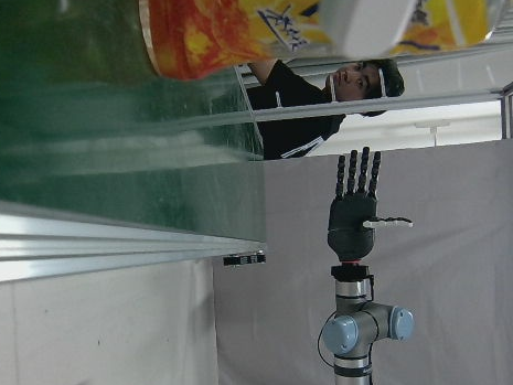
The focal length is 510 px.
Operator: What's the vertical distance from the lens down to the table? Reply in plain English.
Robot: It's 7.5cm up.
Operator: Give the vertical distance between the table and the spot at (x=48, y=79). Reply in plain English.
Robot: Its height is 0.0cm.
